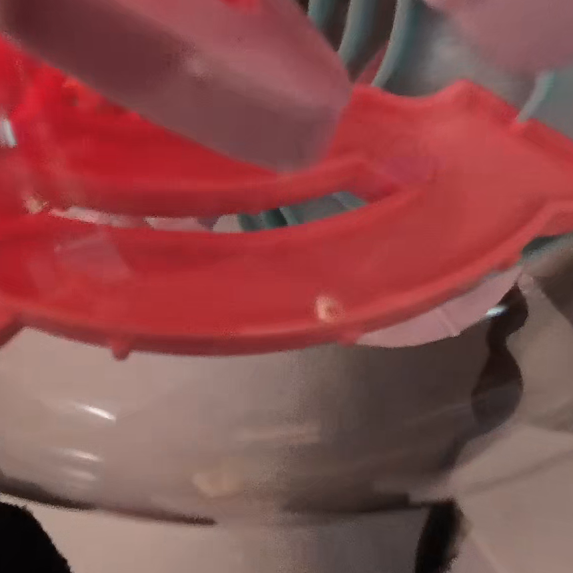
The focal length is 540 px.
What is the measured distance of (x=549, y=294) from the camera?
45mm

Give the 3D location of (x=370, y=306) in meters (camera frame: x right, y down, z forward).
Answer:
(0.007, 0.002, 0.052)

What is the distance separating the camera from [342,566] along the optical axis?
18.0cm

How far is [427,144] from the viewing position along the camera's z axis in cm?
5.3

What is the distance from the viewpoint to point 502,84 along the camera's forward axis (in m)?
0.05

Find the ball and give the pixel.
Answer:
(202,222)

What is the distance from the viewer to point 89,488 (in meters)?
0.06

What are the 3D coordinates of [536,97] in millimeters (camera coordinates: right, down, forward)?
(23, -18, 55)

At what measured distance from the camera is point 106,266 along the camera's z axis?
0.05m

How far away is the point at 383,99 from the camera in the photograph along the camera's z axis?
79mm

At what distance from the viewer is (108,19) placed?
0.131ft

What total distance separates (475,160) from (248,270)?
0.02 metres
